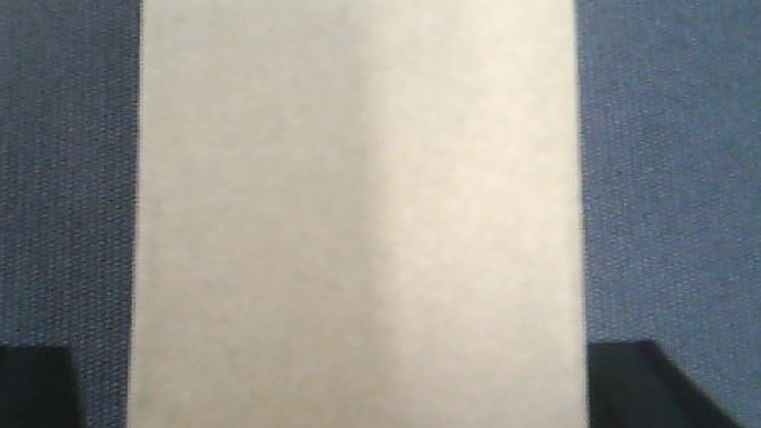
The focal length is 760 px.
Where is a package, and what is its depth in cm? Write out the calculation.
Location: (354, 148)
Endpoints: (137, 207), (580, 207)
Size in the image = 580 - 137 = 443 px
Real size ≈ 4.8 cm
Depth = focal length * real size / size in the image = 760 * 4.8 / 443 = 8.2 cm
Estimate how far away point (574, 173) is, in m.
0.08
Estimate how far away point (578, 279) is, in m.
0.08
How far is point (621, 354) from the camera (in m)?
0.09
